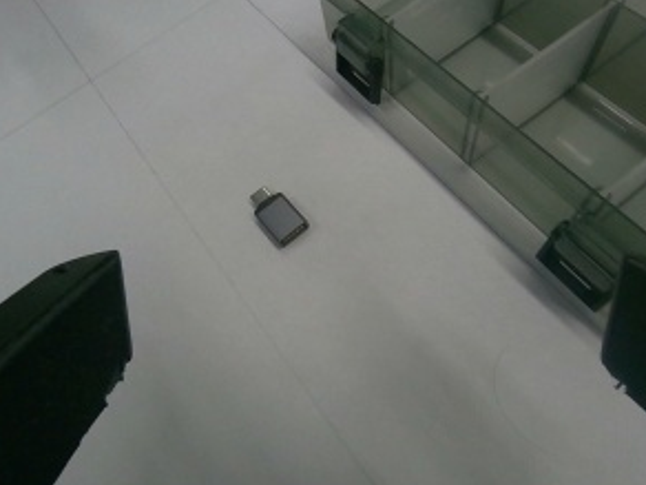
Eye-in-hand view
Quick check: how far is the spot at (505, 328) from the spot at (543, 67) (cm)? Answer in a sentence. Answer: Between the spot at (505, 328) and the spot at (543, 67), the distance is 9.2 cm.
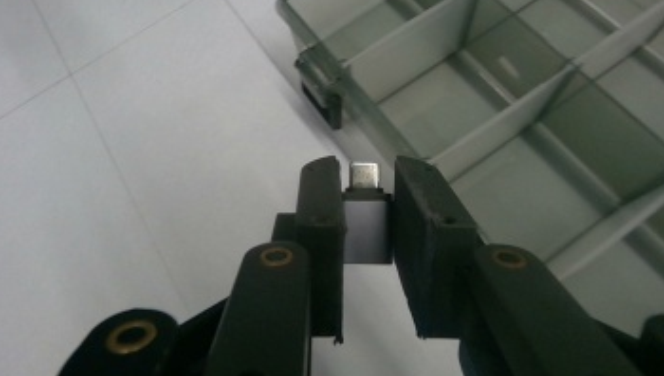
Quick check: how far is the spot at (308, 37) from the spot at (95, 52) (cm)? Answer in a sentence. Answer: Between the spot at (308, 37) and the spot at (95, 52), the distance is 13.7 cm.
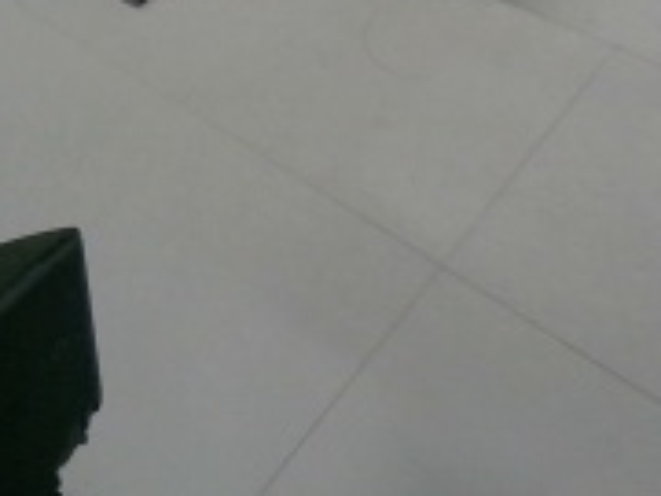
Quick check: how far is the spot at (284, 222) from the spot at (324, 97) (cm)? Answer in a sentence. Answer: Between the spot at (284, 222) and the spot at (324, 97), the distance is 4.7 cm.
